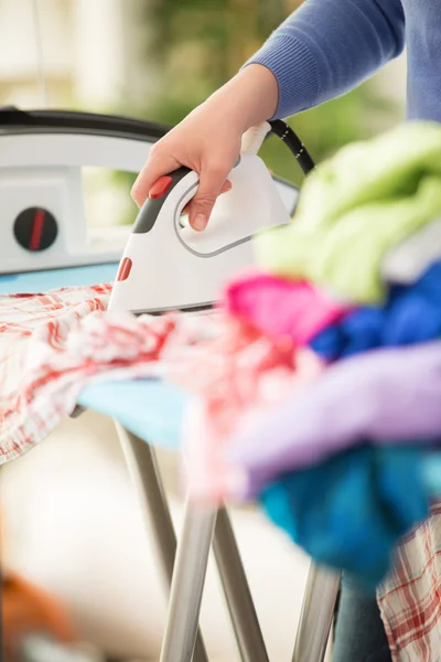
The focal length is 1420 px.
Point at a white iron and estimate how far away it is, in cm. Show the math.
Location: (193, 253)
Opposite edges: (111, 308), (270, 129)
Apparent size = √((270 − 111)² + (308 − 129)²) = 239 px
Actual size ≈ 24.0 cm
Distance from the camera = focal length × actual size ÷ apparent size = 1420 × 24.0 ÷ 239 = 142.6 cm
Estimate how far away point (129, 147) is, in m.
1.91
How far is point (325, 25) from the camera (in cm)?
156.1
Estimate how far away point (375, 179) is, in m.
0.97
